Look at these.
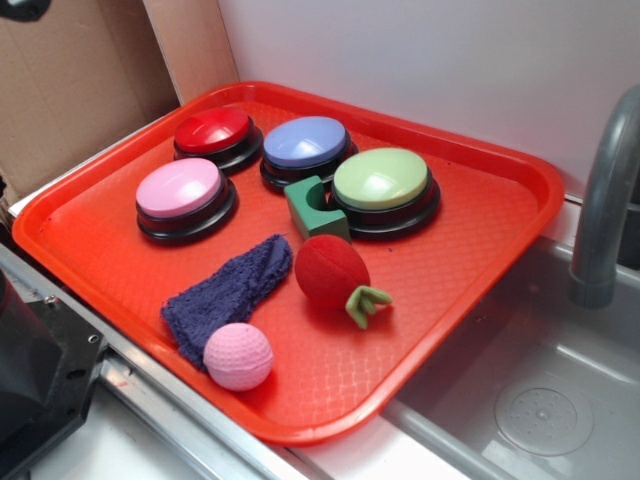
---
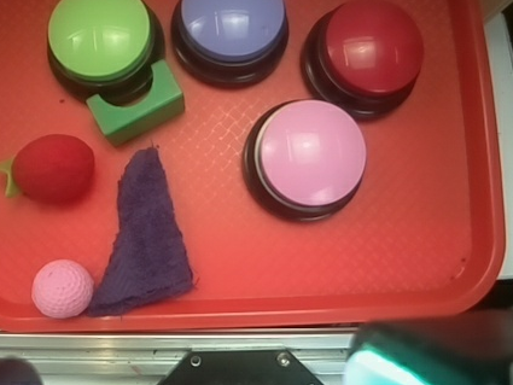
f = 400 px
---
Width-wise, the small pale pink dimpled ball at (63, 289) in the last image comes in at 4cm.
